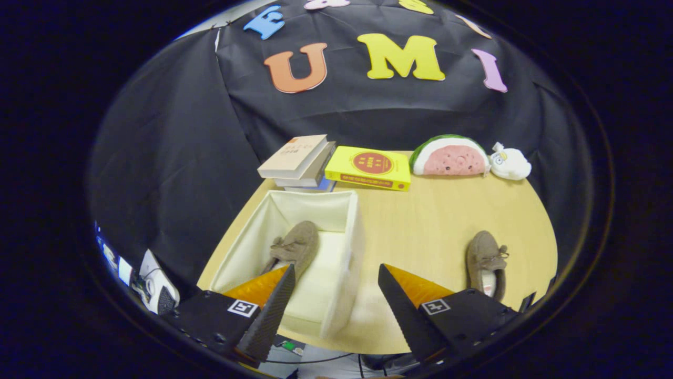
lens-to-yellow book at pixel [369, 167] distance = 51.7 cm.
lens-to-watermelon-slice plush at pixel [448, 156] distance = 46.2 cm.
lens-to-table at pixel [426, 221] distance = 39.2 cm.
lens-to-pixel [449, 178] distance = 52.2 cm.
lens-to-pixel [429, 299] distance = 7.3 cm.
lens-to-pixel [377, 86] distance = 61.6 cm.
pixel [227, 260] camera distance = 21.8 cm.
